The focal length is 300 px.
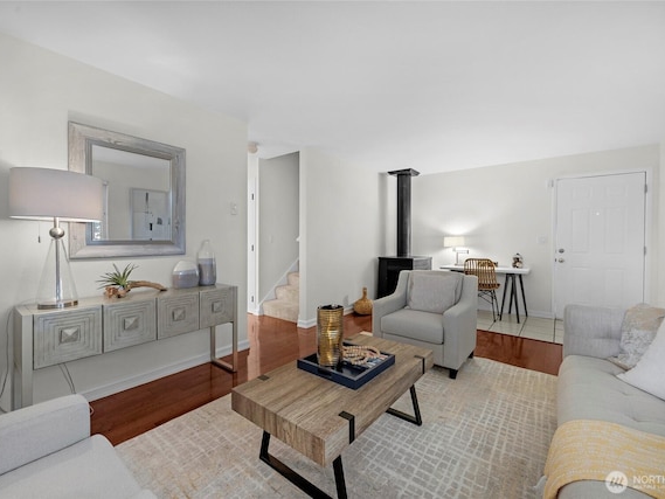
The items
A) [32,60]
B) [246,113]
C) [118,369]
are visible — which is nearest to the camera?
[32,60]

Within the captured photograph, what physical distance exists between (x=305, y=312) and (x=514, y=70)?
10.6ft

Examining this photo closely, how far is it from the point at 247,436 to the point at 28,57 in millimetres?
2671

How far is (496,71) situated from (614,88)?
108 cm

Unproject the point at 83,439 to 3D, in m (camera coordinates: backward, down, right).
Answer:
(-1.07, 0.66, -0.86)

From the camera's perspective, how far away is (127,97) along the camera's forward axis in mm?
2368

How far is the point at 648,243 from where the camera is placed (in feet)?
12.2

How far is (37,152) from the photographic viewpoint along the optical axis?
1.98 meters

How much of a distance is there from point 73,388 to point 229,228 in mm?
1681

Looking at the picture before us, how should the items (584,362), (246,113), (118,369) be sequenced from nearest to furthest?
1. (584,362)
2. (118,369)
3. (246,113)

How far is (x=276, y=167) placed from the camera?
4.79 metres

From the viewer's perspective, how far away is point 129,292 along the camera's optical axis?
2276 millimetres

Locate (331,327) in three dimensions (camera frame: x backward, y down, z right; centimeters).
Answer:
(-153, 39, 0)

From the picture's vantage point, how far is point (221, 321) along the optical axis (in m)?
2.58

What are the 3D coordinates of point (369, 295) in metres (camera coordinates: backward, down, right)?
(-5.24, 0.79, 0.65)

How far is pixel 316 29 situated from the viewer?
71.4 inches

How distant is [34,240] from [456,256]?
5.11 metres

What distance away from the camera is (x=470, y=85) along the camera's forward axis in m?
2.39

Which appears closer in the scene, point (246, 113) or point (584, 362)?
point (584, 362)

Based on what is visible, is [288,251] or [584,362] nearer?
[584,362]

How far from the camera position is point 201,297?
244 cm

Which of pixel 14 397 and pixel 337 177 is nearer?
pixel 14 397

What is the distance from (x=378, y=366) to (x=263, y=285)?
346 cm
